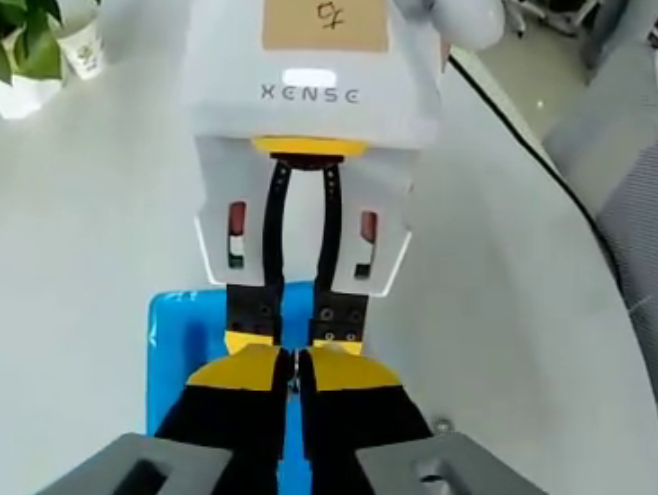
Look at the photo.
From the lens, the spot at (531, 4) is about 164.1 cm away.
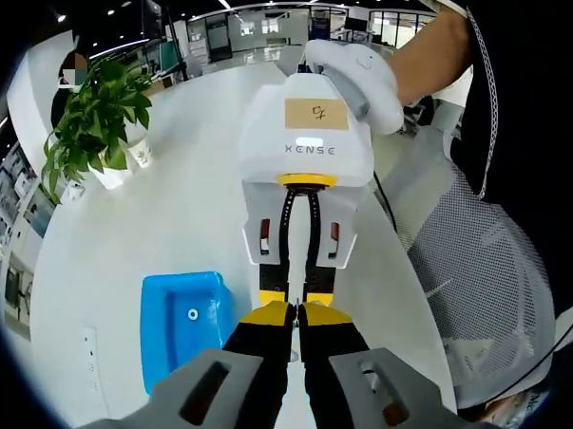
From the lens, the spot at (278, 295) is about 14.7 cm away.
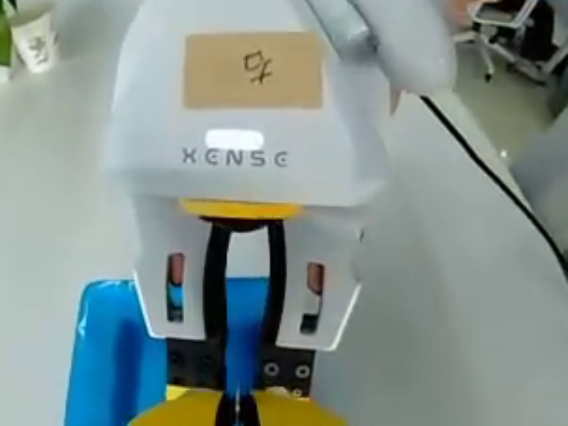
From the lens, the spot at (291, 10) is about 6.8 cm away.
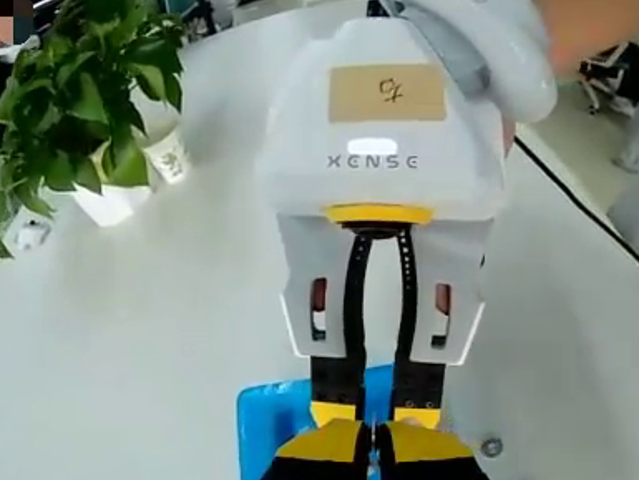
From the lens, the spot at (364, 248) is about 14.1 cm away.
